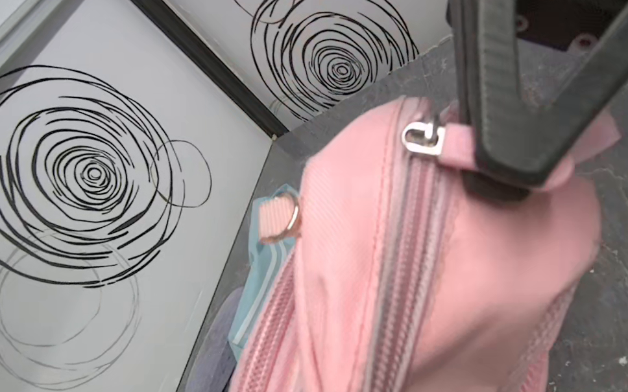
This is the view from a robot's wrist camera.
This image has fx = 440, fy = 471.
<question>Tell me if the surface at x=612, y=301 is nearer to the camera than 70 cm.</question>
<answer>yes</answer>
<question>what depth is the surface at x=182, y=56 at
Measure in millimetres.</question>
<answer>Roughly 885 mm.</answer>
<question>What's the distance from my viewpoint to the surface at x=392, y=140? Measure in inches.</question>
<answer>4.4 in or so.</answer>
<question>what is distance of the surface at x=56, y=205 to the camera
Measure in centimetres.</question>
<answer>Maybe 66.5 cm.</answer>
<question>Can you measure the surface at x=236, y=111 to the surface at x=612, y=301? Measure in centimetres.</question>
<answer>Just about 78.3 cm.</answer>
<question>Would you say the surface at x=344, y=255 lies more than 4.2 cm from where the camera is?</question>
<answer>yes</answer>
